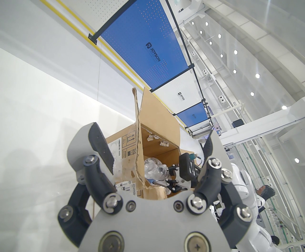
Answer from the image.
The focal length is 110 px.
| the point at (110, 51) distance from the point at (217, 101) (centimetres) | 599 |
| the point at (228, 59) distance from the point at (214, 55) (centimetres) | 98 |
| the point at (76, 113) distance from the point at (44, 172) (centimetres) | 18 |
